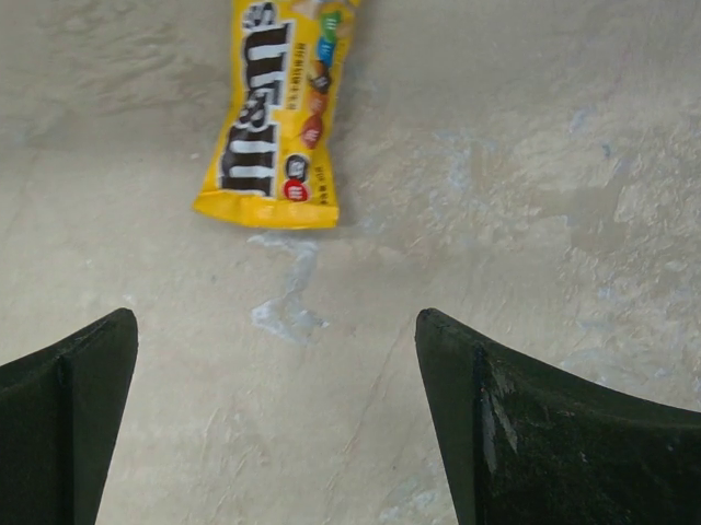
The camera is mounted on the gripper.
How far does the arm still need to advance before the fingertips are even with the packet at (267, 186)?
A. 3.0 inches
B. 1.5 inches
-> A
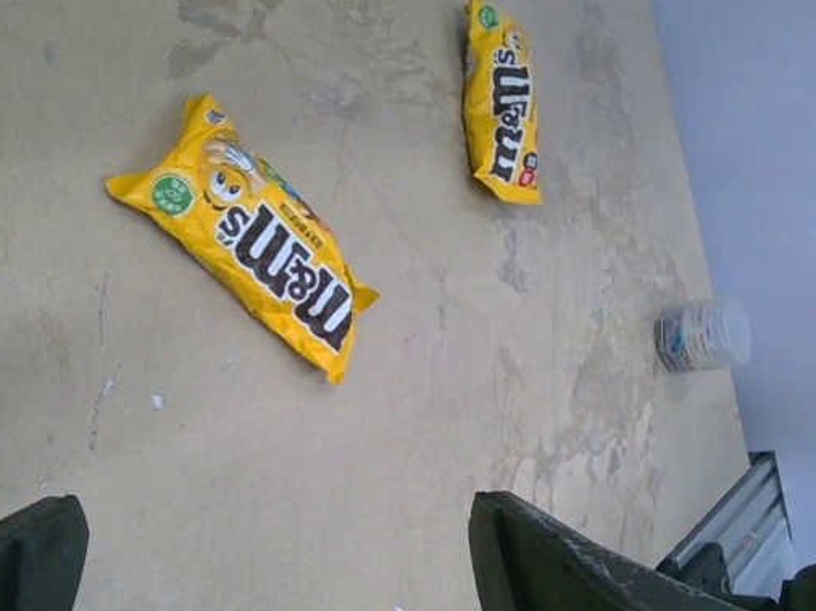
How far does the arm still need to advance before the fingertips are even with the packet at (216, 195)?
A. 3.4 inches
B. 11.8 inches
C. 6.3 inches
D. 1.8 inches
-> C
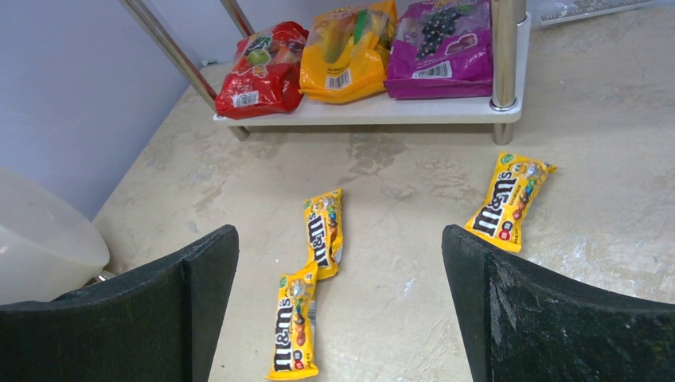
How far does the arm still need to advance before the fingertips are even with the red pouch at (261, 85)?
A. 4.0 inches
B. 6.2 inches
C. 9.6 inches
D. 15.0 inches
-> D
